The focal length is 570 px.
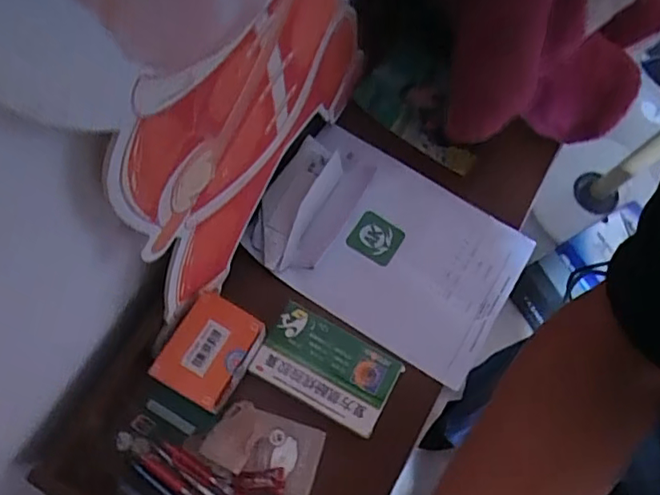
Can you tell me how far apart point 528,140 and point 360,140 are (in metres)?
0.201

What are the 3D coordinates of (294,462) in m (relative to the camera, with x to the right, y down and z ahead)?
(-0.036, 0.217, 0.579)

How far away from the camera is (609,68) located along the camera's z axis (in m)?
0.675

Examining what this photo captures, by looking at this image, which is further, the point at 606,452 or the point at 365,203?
the point at 365,203

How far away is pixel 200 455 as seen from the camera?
1.847 feet

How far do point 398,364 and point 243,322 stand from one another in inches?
6.70

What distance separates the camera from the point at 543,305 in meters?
1.236

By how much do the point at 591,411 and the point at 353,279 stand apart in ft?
1.196

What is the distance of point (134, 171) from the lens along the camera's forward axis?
37.5 cm

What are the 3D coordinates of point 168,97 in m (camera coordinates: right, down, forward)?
(-0.101, -0.094, 0.360)

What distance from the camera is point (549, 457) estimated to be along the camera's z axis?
0.303m

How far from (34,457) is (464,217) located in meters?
0.509

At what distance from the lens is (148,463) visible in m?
0.563

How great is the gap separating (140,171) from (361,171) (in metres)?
0.346

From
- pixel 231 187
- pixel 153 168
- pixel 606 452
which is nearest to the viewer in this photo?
pixel 606 452

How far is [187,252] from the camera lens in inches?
20.19

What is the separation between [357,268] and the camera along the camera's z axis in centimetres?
64.7

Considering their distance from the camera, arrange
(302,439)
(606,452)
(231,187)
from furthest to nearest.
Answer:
(302,439), (231,187), (606,452)

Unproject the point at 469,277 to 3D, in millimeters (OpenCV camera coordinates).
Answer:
(161, 35, 660)

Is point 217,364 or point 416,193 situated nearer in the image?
point 217,364

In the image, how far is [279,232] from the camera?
648 mm

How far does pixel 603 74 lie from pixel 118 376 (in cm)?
63.7

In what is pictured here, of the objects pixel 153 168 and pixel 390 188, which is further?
pixel 390 188
